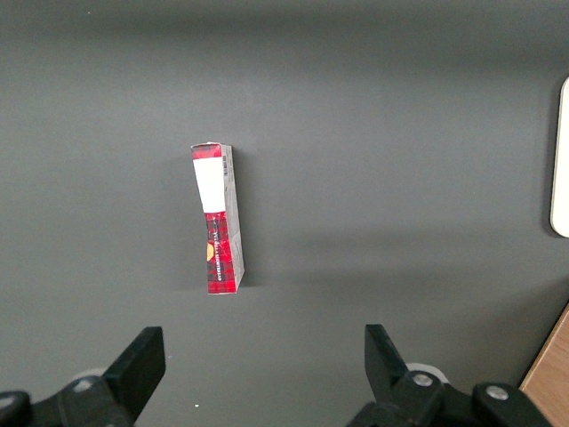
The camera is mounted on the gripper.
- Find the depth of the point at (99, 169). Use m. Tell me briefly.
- From the viewpoint of this photo, the point at (99, 169) is 0.518 metres away.
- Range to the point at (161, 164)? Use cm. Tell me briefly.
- The point at (161, 164) is at a depth of 51.7 centimetres.
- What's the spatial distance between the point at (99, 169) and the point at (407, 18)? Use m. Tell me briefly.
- As the crow flies, the point at (99, 169) to the point at (407, 18) is 0.499 metres.
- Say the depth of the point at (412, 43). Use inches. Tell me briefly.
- The estimated depth of the point at (412, 43) from the camera is 19.1 inches.
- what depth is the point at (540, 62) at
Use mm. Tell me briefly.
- Along the camera's viewing axis, the point at (540, 62) is 492 millimetres out.
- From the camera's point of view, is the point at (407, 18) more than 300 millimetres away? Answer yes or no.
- yes
